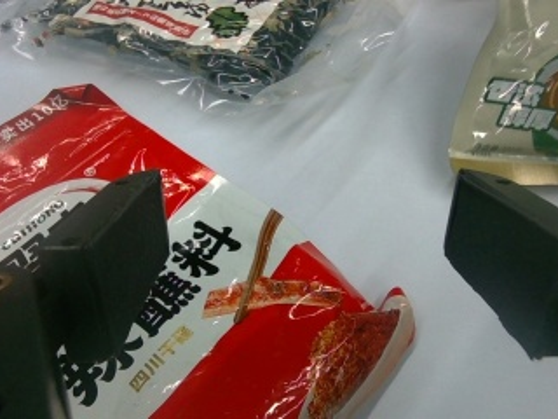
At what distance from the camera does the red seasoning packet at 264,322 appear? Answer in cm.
Its depth is about 13.7 cm.
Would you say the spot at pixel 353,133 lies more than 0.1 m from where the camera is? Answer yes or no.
Yes.
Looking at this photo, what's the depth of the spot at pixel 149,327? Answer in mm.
Around 142 mm.
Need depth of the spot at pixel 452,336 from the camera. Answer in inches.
5.9 in, roughly.
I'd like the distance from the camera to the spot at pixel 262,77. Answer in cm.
21.0 cm.
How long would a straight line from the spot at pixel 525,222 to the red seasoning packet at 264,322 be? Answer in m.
approx 0.091 m
